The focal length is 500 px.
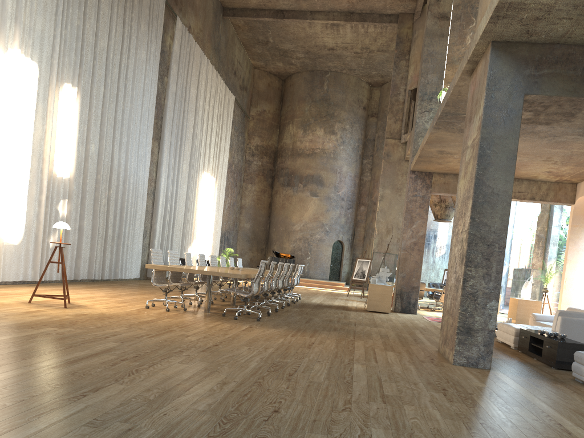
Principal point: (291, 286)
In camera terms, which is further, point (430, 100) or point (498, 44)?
point (430, 100)

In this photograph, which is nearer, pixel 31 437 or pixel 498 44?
pixel 31 437

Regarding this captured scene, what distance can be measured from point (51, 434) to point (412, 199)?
40.1ft

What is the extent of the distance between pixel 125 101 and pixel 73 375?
38.4 feet

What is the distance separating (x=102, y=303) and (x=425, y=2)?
57.8 feet

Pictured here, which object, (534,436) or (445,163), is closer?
(534,436)

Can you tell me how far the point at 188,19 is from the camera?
58.1 ft

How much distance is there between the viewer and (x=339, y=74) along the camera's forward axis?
1064 inches

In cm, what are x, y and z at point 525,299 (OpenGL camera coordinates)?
(1368, -72, -2937)

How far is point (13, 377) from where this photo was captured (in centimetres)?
356

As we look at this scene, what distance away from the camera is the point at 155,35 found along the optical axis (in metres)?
15.0

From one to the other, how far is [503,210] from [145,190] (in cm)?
1205

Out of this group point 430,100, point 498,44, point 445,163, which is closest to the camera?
point 498,44

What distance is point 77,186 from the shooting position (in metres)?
11.8

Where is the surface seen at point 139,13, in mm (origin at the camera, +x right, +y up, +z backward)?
(-4205, 7519, -13815)

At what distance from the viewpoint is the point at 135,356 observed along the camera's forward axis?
184 inches

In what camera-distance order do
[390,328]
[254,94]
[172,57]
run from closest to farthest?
[390,328] < [172,57] < [254,94]

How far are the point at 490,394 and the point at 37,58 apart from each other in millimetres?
10268

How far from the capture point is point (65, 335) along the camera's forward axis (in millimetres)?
5317

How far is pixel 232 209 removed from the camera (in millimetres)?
26360

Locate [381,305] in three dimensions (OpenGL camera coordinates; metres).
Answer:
(2.30, -0.48, -12.82)

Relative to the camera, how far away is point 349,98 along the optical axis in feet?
89.6

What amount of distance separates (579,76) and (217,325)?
5547 mm
